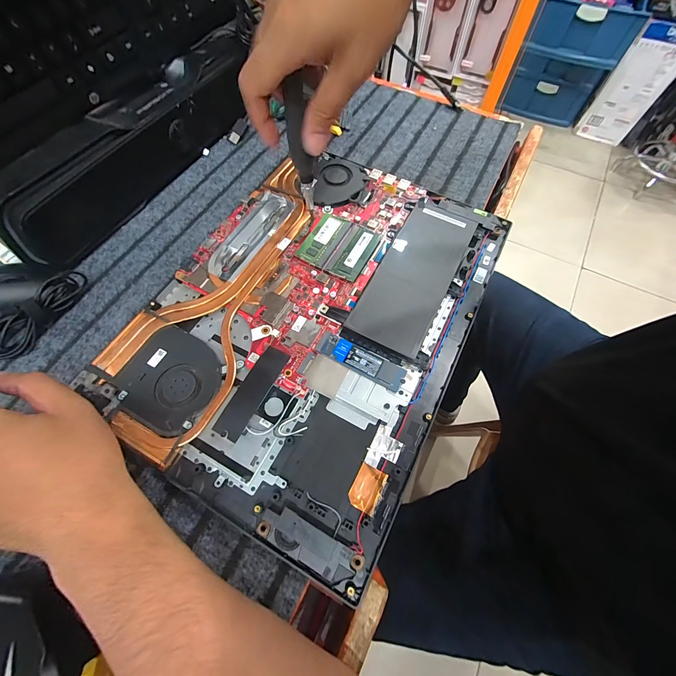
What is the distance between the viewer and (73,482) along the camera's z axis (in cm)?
18.1

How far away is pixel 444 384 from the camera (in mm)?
275

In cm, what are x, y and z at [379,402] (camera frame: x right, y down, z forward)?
(3.6, 5.5, 25.7)

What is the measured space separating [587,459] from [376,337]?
212mm

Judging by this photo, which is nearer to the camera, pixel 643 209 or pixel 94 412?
pixel 94 412

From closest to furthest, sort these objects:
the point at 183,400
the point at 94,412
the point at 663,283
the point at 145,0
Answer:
the point at 94,412, the point at 183,400, the point at 145,0, the point at 663,283

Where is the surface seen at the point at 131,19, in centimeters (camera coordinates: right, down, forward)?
(-20.4, -31.5, 29.8)

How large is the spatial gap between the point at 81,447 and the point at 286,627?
174 mm

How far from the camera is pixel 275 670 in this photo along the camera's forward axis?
16.3cm

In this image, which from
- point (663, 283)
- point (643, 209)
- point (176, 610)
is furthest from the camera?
point (643, 209)

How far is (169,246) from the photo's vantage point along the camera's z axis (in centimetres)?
35.0

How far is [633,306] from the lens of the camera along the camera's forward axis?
4.114 ft

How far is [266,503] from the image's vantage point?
0.751 feet

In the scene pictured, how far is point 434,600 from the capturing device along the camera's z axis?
15.15 inches

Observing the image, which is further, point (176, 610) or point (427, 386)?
point (427, 386)

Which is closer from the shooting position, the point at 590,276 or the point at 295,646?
the point at 295,646

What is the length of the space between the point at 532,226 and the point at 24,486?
5.790 feet

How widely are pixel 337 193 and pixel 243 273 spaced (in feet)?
0.498

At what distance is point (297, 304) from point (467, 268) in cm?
18.6

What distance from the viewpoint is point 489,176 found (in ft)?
1.328

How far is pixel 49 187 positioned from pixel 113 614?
350mm

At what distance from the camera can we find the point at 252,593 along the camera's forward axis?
21.6 centimetres

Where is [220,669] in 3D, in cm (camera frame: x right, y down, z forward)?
(-6.1, 17.4, 15.8)
